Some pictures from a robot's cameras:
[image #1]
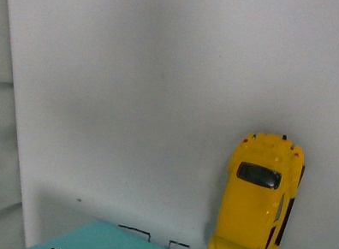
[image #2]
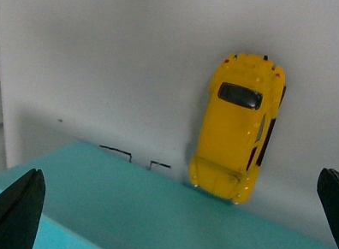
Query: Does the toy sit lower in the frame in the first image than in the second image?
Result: Yes
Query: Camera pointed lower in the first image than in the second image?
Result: No
